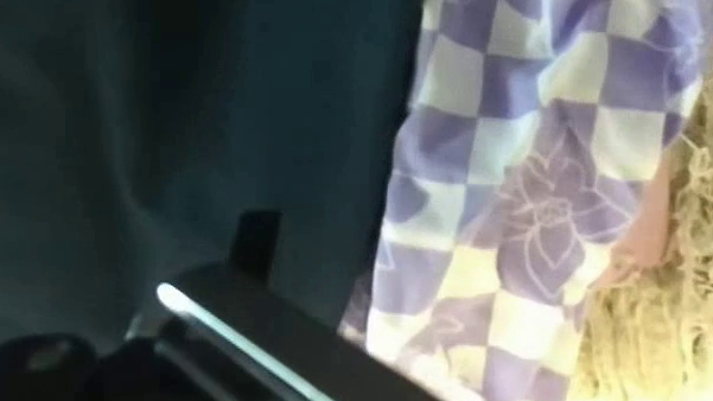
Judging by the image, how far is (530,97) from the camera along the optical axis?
167 mm

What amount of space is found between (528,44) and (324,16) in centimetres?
4.0

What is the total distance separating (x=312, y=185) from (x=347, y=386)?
7.9cm

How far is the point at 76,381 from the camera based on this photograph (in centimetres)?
9.9

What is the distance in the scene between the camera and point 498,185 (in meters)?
0.169

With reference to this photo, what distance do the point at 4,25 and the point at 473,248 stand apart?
3.87 inches

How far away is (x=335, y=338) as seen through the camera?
10.3 cm

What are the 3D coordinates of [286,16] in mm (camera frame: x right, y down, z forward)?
(-14, -36, 167)

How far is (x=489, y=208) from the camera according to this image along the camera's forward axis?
6.71 inches

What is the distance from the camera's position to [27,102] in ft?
0.527

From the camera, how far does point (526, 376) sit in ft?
0.608

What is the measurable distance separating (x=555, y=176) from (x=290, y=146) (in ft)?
0.172

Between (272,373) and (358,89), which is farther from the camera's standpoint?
(358,89)

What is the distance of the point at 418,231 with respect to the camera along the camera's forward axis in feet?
0.553

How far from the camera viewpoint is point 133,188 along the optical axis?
16.8cm

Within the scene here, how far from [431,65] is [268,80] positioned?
32 mm

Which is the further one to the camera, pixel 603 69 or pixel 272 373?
pixel 603 69

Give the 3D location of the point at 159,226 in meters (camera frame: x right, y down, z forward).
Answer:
(-0.038, 0.005, 0.171)

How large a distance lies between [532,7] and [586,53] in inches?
0.56

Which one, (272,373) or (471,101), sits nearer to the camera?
(272,373)

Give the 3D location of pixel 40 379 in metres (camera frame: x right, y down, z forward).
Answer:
(-0.035, 0.020, 0.098)
